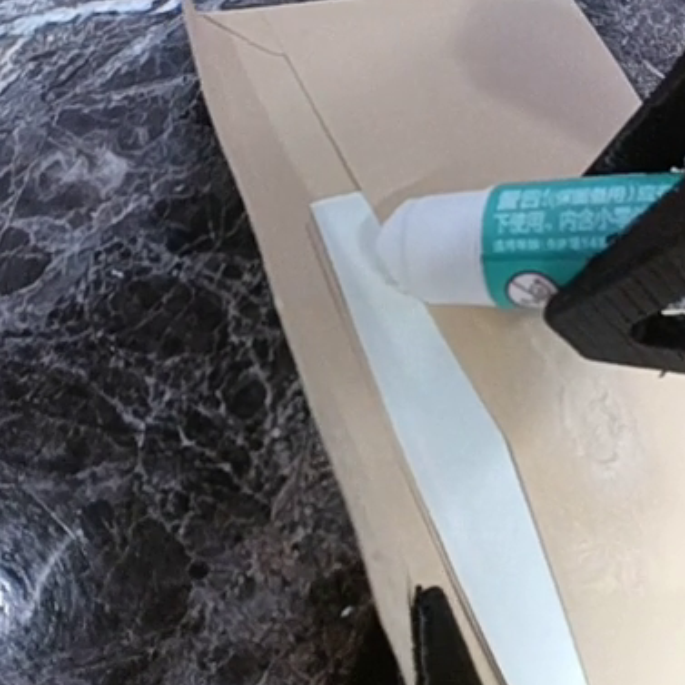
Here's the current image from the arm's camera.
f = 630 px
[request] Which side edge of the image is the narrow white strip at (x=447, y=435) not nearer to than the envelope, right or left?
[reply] right
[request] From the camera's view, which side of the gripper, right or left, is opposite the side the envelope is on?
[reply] left
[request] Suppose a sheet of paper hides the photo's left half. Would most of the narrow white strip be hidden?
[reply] no
